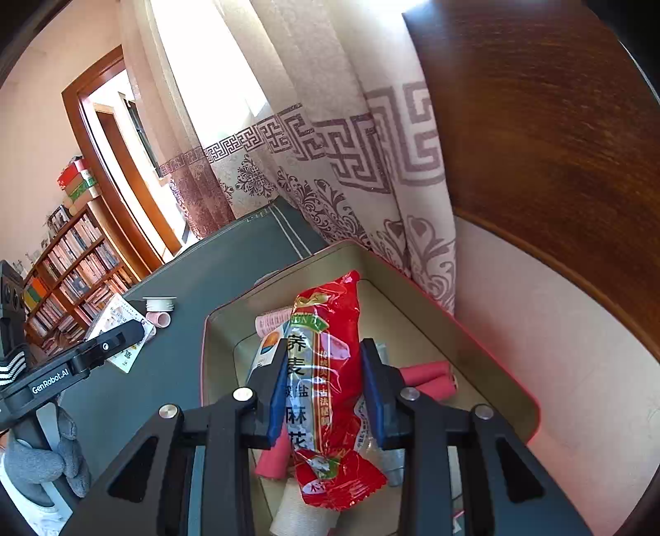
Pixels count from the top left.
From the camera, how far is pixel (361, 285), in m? ~0.286m
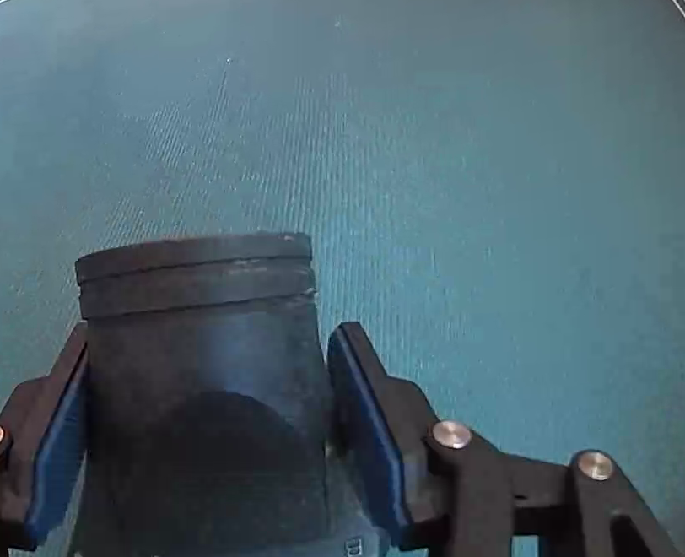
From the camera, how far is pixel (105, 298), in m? ~0.094m
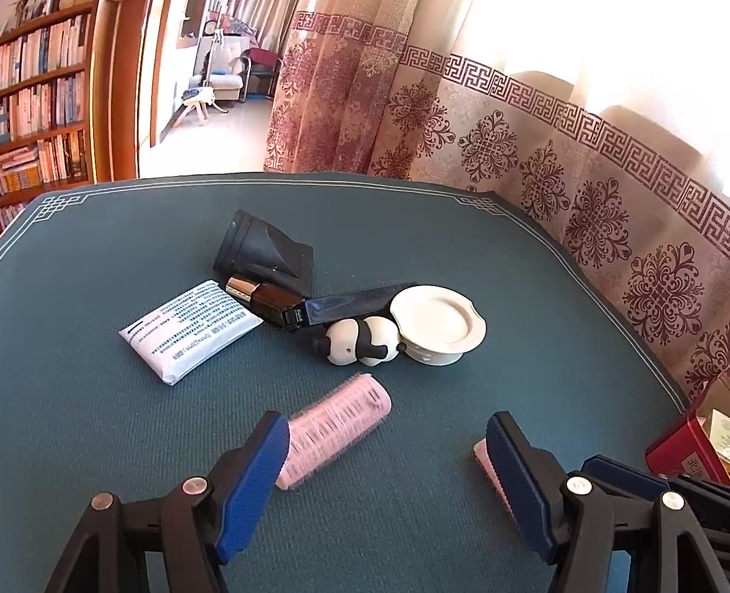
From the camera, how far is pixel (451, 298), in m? ~0.249m
